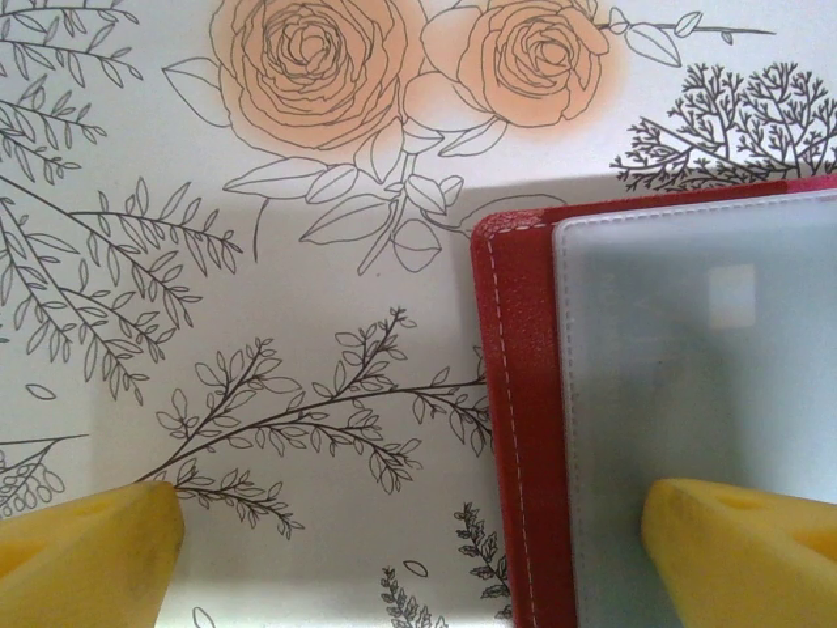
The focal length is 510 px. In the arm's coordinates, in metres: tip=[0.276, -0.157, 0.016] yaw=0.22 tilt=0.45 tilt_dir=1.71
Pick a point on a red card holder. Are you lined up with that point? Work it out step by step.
Red card holder: pixel (513, 241)
Spot straight below the gripper: (431, 492)
Gap right in the picture ≈ 0.014 m
Gap up in the picture ≈ 0.046 m
Picture right, in the arm's axes = (cos(yaw), sin(yaw)) = (cos(0.22), sin(0.22)) = (0.976, 0.218)
Picture up, in the arm's axes = (-sin(yaw), cos(yaw)) = (-0.218, 0.976)
Move = gap right × picture right + gap up × picture up = 0.014 × (0.976, 0.218) + 0.046 × (-0.218, 0.976) = (0.004, 0.048) m
Goal = tip + move = (0.276, -0.157) + (0.004, 0.048) = (0.280, -0.109) m
Distance to move = √(0.004² + 0.048²) = 0.048 m
Lined up (within 0.02 m)? 0.048 ≥ 0.02, so no
